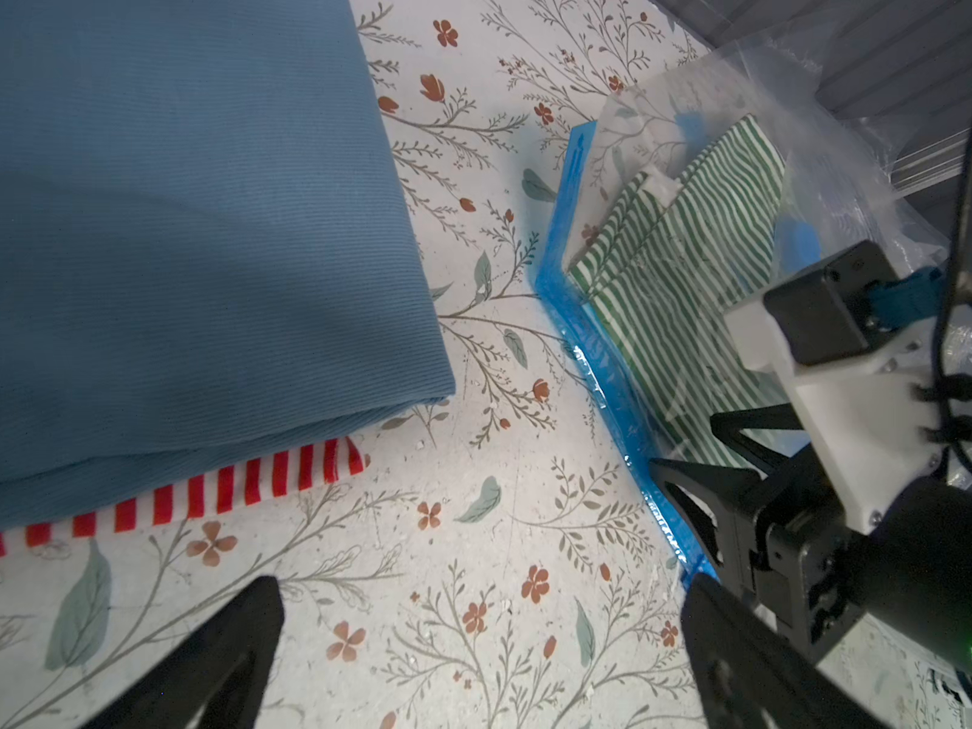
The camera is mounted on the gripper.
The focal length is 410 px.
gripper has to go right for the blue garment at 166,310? No.
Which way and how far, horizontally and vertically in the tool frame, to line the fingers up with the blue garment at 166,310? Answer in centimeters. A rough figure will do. left by 9, then up by 5
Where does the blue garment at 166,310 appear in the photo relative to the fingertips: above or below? Above.
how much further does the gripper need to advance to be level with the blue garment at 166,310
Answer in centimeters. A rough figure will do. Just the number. 5
